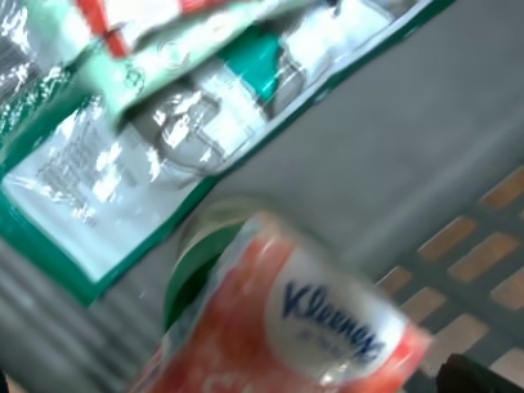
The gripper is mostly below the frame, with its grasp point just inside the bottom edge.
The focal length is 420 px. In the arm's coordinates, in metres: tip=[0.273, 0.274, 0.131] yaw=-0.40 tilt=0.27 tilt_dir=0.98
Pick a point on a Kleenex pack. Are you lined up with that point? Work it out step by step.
Kleenex pack: pixel (313, 335)
Going straight down, the gripper lands at: (221, 372)
Offset right in the image ~ 0.021 m
Offset up in the image ~ 0.010 m
Image right, in the arm's axes = (cos(yaw), sin(yaw)) = (cos(-0.40), sin(-0.40)) = (0.921, -0.389)
Image up, in the arm's axes = (-sin(yaw), cos(yaw)) = (0.389, 0.921)
Move = offset right * image right + offset up * image up = 0.021 * (0.921, -0.389) + 0.010 * (0.389, 0.921) = (0.023, 0.001) m
Goal = tip + move = (0.273, 0.274) + (0.023, 0.001) = (0.296, 0.275) m
Distance to move = sqrt(0.023**2 + 0.001**2) = 0.023 m
Lined up (within 0.02 m)? 0.023 >= 0.02, so no
